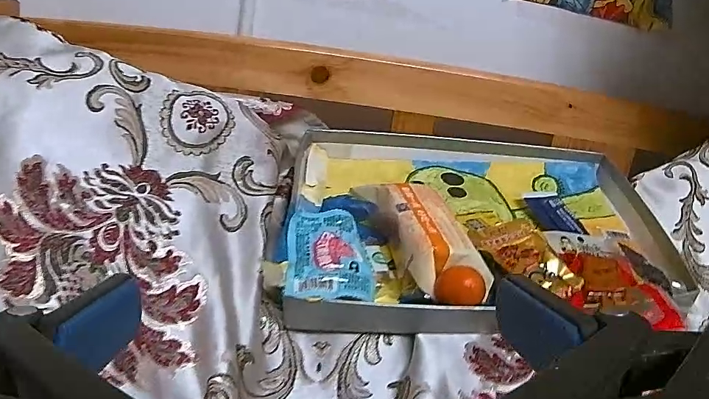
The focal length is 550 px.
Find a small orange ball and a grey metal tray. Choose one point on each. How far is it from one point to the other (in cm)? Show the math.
Small orange ball: pixel (460, 285), depth ~ 37.1 cm
Grey metal tray: pixel (386, 315), depth ~ 37.5 cm
Difference in the image plane ~ 5.6 cm
Depth difference = 37.5 - 37.1 = 0.4 cm
Straight-line distance = sqrt(difference in the image plane**2 + depth difference**2) = sqrt(5.6**2 + 0.4**2) = 5.6 cm
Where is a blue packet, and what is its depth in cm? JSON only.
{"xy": [329, 255], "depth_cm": 39.6}
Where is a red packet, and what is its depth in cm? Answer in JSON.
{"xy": [618, 288], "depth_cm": 37.0}
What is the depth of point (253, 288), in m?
0.388
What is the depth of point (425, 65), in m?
0.568
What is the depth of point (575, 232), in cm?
47.3
